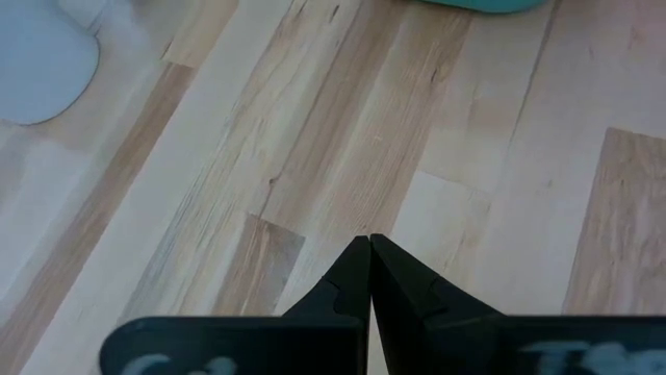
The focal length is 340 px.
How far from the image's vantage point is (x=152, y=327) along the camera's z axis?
35mm

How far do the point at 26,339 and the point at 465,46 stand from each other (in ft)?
1.09

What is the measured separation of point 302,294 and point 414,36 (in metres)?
0.18

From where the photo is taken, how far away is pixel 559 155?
0.18 metres

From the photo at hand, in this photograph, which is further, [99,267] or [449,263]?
[99,267]

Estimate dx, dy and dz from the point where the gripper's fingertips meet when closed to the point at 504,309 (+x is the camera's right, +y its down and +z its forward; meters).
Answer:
(0.071, 0.038, 0.053)

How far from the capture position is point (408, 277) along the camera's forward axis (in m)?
0.07

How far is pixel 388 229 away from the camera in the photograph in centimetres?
18.6

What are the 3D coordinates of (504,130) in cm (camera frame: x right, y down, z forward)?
(9.5, -3.4, 19.0)

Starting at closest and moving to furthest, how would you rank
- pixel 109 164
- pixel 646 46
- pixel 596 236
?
pixel 596 236
pixel 646 46
pixel 109 164

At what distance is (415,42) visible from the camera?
22.1cm

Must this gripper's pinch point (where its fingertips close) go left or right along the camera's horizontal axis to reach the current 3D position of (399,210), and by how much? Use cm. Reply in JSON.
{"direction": "right", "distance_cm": 2.5}

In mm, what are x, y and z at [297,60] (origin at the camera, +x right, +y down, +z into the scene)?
(-27, -92, 236)

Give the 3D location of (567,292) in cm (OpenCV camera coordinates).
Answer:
(11.0, 4.8, 15.9)

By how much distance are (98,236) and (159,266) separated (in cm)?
5.5

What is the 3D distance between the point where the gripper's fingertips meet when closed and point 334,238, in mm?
82

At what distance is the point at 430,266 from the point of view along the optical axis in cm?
17.6

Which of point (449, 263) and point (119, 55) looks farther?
point (119, 55)

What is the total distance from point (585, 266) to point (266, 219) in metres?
0.17

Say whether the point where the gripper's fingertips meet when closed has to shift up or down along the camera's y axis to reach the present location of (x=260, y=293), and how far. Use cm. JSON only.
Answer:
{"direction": "down", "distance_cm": 3.8}

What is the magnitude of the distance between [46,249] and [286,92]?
19.8 centimetres

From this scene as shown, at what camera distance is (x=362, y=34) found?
9.12 inches

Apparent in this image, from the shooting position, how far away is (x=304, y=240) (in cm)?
19.4

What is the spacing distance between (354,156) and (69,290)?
203 mm

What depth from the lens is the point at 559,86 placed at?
0.628 ft

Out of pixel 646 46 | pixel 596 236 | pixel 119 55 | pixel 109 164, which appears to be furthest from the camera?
pixel 119 55

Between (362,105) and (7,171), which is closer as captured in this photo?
(362,105)
